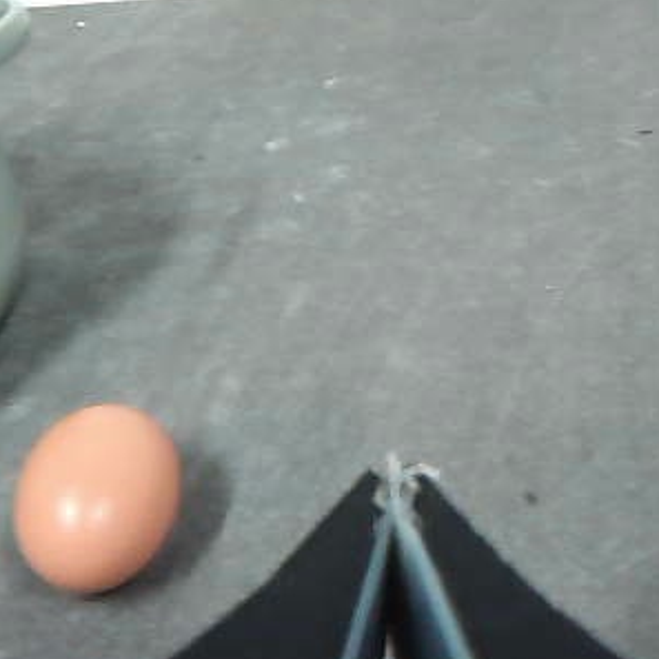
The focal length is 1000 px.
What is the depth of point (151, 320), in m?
0.39
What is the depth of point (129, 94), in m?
0.59
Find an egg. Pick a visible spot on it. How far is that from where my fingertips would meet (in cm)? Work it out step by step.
Where the fingertips would meet: pixel (402, 491), depth ≈ 13.4 cm
Egg: pixel (98, 489), depth ≈ 26.3 cm
Ahead = object depth - fingertip depth = 26.3 - 13.4 = 12.9 cm
Right of the fingertips ≈ -8.0 cm
Down from the fingertips ≈ 2.4 cm
Distance = √(ahead² + right² + down²) = √(12.9² + (-8.0)² + 2.4²) = 15.4 cm
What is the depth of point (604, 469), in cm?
29.5
